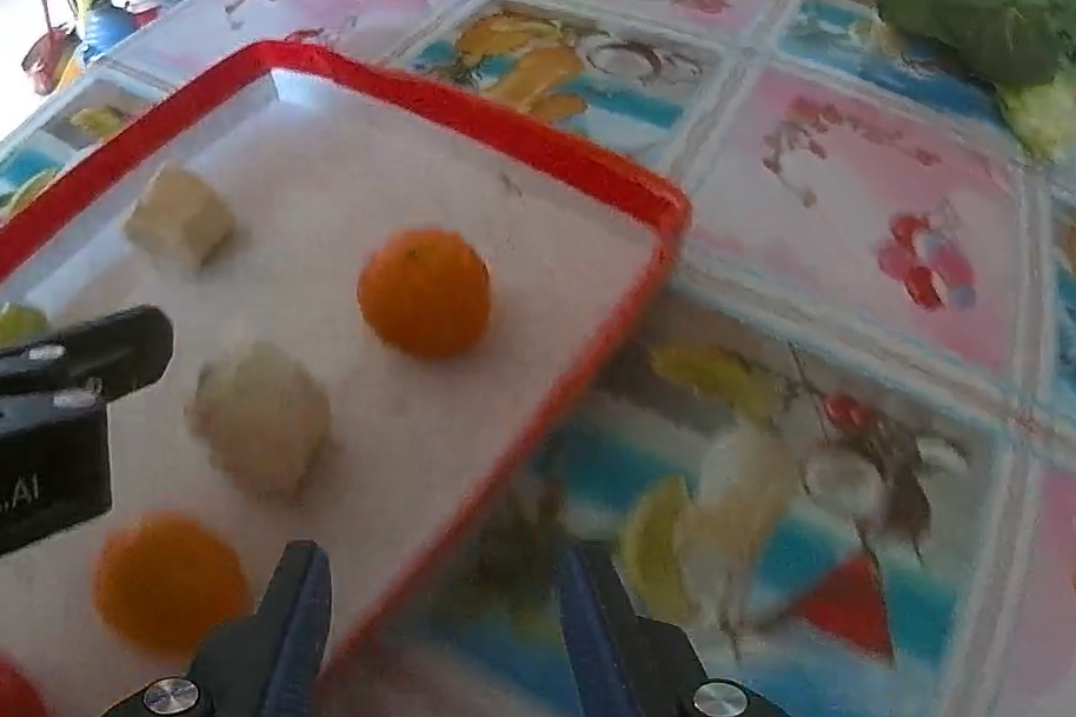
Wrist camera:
If you convert top-origin pixel y to y-up coordinates using y' = height - y, which has the smaller y', the orange near <426, 301> or the pale fruit chunk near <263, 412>?
Answer: the pale fruit chunk
After rotating the image 360 degrees, is the orange near <426, 301> on the right or left of the pale fruit chunk?
Answer: right
A person stands across from the camera looking straight at it. To that person, is the pale fruit chunk on the right or left side of the orange near <426, 301>?
Answer: right
